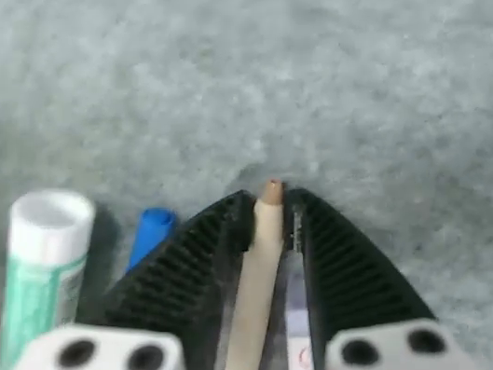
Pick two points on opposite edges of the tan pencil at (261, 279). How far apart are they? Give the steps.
Actual span ~ 1.0 cm
Opposite edges: (239, 276), (275, 282)
Apparent span = sqrt((275 - 239)**2 + (282 - 276)**2) = 36 px
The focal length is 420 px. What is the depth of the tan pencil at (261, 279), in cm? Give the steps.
Distance = focal length * actual span / apparent span = 420 * 1.0 / 36 = 11.7 cm
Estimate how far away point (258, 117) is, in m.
0.112
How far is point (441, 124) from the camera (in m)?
0.110
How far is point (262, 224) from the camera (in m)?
0.114
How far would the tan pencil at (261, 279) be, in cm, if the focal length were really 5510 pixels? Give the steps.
Distance = focal length * actual span / apparent span = 5510 * 1.0 / 36 = 153.1 cm
